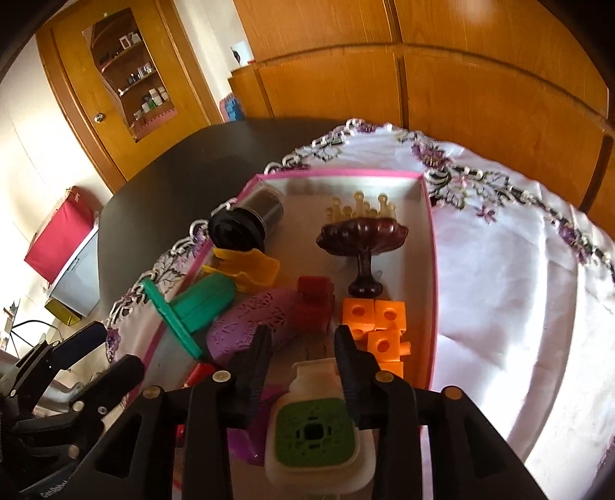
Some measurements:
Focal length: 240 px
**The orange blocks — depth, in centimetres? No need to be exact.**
13 cm.

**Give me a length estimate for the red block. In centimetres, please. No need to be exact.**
That's around 4 cm.

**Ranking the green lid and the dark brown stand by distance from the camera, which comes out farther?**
It would be the dark brown stand.

